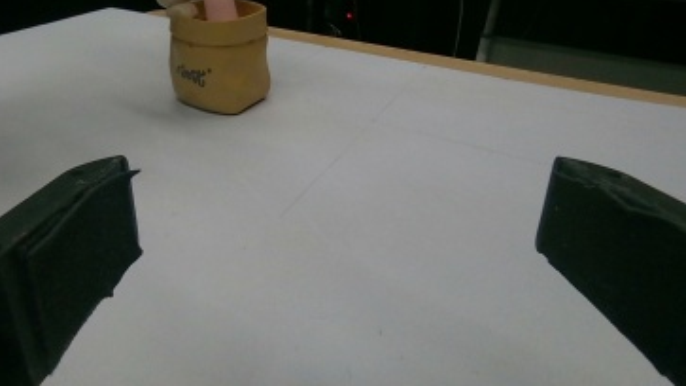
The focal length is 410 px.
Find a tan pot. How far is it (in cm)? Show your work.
Location: (218, 53)
Endpoints: (171, 56), (265, 56)
Size in the image = 265 - 171 = 94 px
True size ≈ 7.6 cm
Depth = focal length * true size / size in the image = 410 * 7.6 / 94 = 33.1 cm
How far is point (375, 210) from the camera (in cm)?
23.4
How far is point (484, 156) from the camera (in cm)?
28.1
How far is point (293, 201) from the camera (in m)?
0.242
